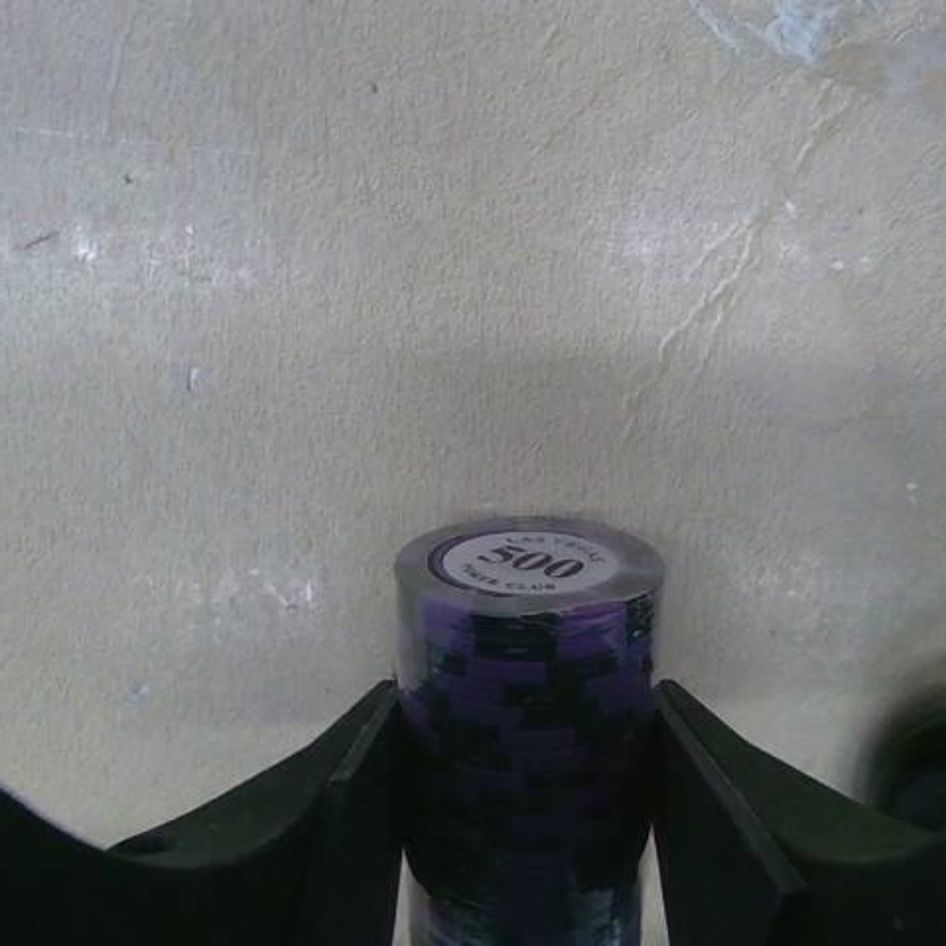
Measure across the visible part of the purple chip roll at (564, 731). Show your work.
Real size ~ 3.3 cm
Edge pixels: (408, 731), (651, 731)
Size in the image = 651 - 408 = 243 px
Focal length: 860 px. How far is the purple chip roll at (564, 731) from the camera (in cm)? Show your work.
Distance from the camera = focal length * real size / size in the image = 860 * 3.3 / 243 = 11.7 cm
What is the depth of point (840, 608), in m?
0.155
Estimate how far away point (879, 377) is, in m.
0.142
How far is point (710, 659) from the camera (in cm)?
15.6
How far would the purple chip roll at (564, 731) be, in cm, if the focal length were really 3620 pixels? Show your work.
Distance from the camera = focal length * real size / size in the image = 3620 * 3.3 / 243 = 49.2 cm
